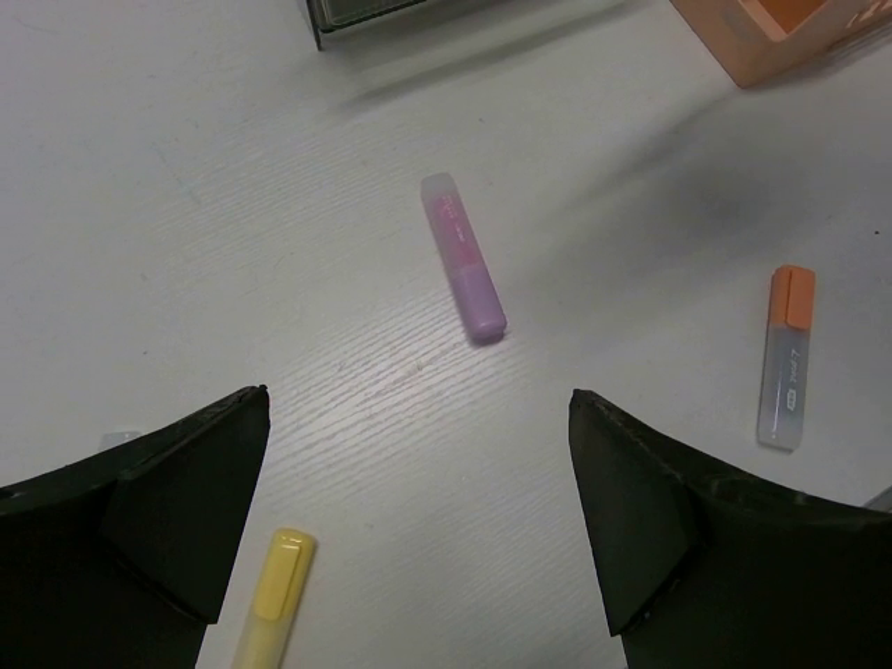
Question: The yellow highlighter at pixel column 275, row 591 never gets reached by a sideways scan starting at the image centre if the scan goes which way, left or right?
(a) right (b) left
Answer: a

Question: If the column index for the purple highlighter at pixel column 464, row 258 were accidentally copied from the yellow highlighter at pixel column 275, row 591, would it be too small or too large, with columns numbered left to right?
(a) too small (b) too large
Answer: a

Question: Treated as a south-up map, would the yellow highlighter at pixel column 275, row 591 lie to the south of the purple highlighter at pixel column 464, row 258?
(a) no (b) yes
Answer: a

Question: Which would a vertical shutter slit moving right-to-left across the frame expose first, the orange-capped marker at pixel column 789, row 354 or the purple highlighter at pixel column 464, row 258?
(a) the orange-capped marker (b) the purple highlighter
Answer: a

